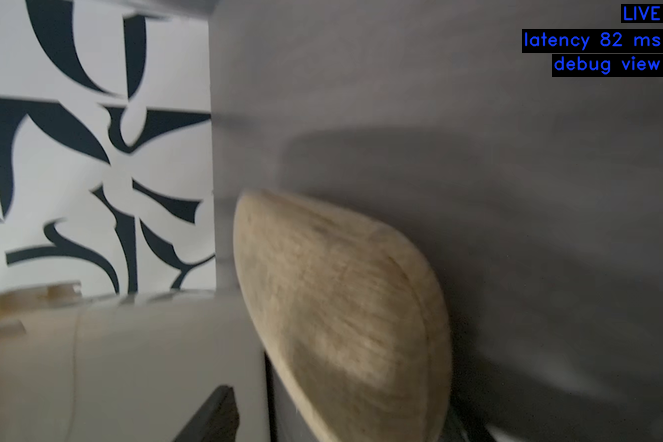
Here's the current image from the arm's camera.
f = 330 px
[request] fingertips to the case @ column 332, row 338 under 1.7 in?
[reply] yes
